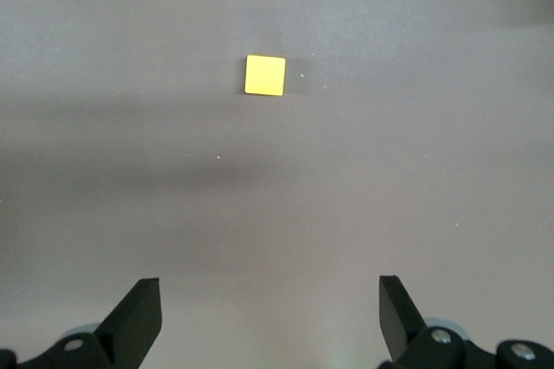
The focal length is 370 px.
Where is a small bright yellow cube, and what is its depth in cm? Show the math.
Pixel: (265, 70)
Opposite edges: (246, 74), (284, 76)
Apparent size = sqrt((284 - 246)**2 + (76 - 74)**2) = 38 px
True size ~ 4.9 cm
Distance from the camera = focal length * true size / apparent size = 370 * 4.9 / 38 = 47.7 cm
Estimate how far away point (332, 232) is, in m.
0.589
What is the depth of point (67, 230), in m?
0.578
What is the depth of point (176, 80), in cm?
52.8
